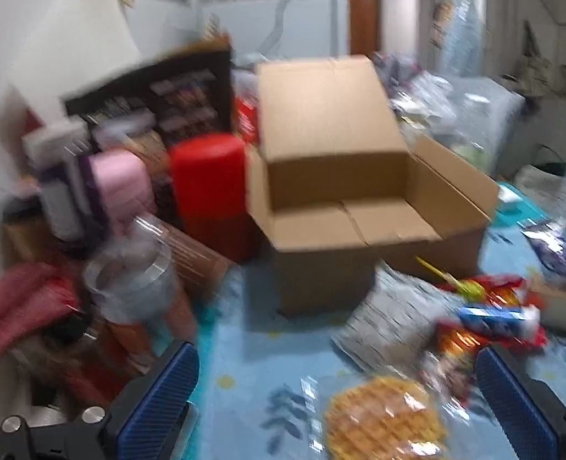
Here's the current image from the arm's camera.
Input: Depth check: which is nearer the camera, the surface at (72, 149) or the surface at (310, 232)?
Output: The surface at (72, 149) is closest.
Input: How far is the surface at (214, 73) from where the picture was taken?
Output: Roughly 18.0in from the viewpoint.
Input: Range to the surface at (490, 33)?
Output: About 60.1in from the camera.
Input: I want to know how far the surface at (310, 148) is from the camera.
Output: 20.6in.
